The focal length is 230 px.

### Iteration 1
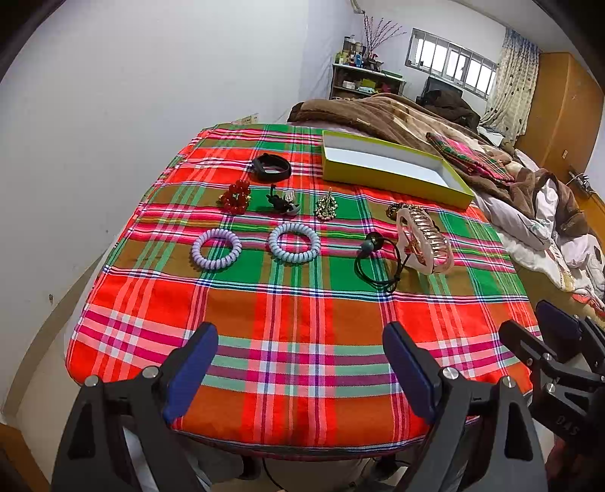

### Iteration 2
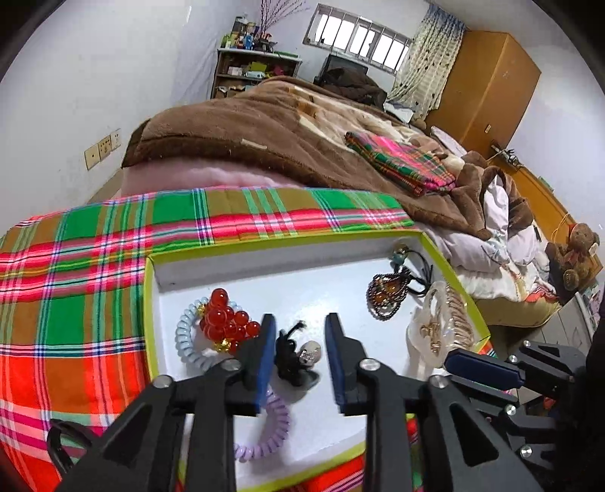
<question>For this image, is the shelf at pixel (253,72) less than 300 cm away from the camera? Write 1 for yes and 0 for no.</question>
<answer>1</answer>
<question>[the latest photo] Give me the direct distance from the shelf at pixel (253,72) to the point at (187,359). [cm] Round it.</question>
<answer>225</answer>
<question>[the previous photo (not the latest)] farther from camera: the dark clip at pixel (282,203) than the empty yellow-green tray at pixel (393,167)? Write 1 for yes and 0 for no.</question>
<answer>0</answer>
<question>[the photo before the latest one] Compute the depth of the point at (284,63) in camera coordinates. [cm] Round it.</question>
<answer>117</answer>
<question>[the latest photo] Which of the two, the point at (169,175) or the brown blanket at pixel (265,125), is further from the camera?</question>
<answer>brown blanket at pixel (265,125)</answer>
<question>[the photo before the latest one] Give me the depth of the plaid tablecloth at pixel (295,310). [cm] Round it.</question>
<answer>19</answer>
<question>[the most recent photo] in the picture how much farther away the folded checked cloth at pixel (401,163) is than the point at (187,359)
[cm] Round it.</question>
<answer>42</answer>
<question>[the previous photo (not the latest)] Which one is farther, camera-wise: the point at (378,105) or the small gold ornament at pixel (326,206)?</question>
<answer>point at (378,105)</answer>
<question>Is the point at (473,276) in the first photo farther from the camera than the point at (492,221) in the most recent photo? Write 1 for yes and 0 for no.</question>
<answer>0</answer>
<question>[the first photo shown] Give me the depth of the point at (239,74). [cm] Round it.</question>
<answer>93</answer>
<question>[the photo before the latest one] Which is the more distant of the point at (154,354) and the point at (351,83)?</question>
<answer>point at (351,83)</answer>
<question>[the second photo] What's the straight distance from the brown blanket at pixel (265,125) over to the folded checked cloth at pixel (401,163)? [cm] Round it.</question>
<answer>38</answer>
